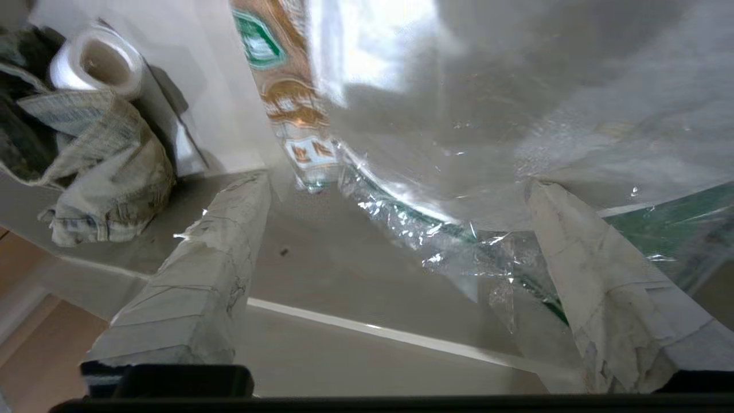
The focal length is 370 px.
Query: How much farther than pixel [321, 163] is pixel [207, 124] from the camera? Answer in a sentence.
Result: The distance from the camera to pixel [207, 124] minus the distance to pixel [321, 163] comes out to 136 millimetres.
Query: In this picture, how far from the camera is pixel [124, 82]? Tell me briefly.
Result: Looking through the camera, pixel [124, 82] is about 328 millimetres away.
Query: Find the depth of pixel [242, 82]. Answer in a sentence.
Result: The distance from the camera to pixel [242, 82] comes out to 306 millimetres.
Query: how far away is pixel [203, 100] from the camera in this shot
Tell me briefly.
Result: From the lens, pixel [203, 100] is about 350 millimetres away.
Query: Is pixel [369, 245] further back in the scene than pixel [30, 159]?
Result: No
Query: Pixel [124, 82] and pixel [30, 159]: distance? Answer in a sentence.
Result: The vector from pixel [124, 82] to pixel [30, 159] has a length of 119 millimetres.
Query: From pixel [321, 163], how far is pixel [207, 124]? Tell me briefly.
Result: Straight-line distance, pixel [321, 163] to pixel [207, 124]: 200 millimetres.
